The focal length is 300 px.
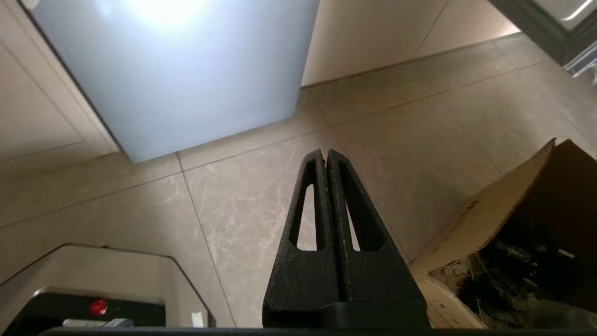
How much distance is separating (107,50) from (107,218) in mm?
563

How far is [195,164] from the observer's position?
3.603 feet

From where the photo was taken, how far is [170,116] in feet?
3.01

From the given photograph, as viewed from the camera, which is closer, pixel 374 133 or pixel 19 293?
pixel 19 293

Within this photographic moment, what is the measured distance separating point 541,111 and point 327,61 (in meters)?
1.16

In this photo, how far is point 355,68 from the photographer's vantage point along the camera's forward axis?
1276 mm

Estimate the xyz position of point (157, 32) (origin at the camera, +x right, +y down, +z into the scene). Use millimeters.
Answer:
(-318, -301, 678)

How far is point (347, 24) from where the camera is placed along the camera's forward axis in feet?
3.39

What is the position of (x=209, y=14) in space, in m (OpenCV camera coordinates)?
(-0.208, -0.352, 0.697)

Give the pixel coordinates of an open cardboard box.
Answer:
(513,224)

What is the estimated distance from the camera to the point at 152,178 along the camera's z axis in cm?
105.0

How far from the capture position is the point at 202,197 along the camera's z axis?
1.04m

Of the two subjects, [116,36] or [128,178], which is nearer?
[116,36]

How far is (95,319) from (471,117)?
5.099ft

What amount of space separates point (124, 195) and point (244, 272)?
18.99 inches

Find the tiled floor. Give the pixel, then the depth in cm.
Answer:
[396, 117], 133.6 cm

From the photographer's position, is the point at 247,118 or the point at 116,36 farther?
the point at 247,118

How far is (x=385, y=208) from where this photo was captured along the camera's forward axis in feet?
3.69

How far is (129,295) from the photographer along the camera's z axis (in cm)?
64.8
